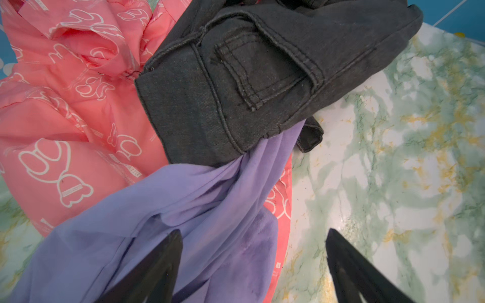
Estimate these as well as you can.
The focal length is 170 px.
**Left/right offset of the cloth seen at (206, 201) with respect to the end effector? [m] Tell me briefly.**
From here, 0.031 meters to the left.

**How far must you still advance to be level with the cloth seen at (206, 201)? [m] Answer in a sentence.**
It's 0.027 meters.

